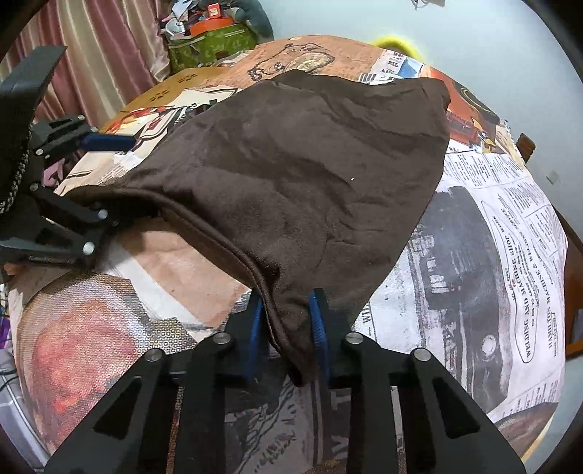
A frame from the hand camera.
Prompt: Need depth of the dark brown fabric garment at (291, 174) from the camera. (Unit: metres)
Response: It's 0.151 metres away.

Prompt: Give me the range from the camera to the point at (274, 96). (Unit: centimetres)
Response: The camera is 21.3 centimetres from the point at (274, 96).

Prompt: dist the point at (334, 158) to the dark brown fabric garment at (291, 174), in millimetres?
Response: That's roughly 36 millimetres.

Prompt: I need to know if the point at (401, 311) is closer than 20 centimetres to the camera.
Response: yes

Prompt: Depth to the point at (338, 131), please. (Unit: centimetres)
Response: The point at (338, 131) sits about 17.2 centimetres away.

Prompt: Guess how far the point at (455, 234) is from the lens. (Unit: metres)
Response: Looks like 0.124 metres.

